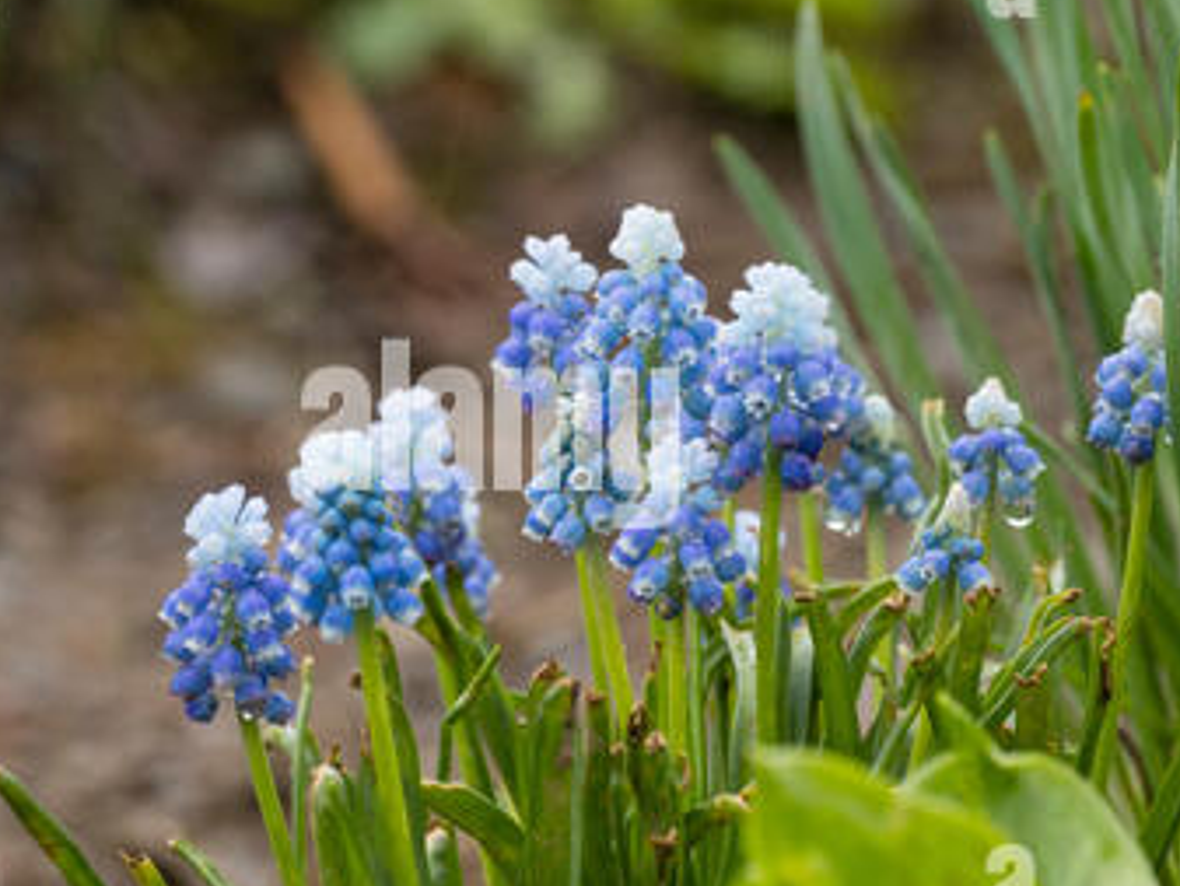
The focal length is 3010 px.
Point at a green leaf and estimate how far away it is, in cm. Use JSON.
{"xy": [887, 880], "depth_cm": 44.6}
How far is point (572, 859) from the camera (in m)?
0.518
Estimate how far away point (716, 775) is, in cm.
55.7
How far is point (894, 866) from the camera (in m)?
0.444
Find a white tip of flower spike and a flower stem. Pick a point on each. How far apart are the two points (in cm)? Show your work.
White tip of flower spike: pixel (782, 309), depth ≈ 50.4 cm
Flower stem: pixel (390, 779), depth ≈ 52.2 cm
Gap across the image ≈ 10.4 cm
Depth gap = 52.2 − 50.4 = 1.8 cm
Distance = √(gap across the image² + depth gap²) = √(10.4² + 1.8²) = 10.6 cm
